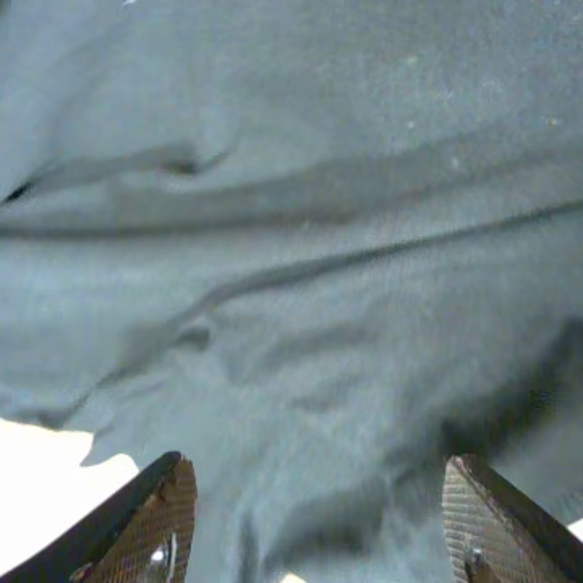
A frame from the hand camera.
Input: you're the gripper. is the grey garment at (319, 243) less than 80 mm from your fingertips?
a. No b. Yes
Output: a
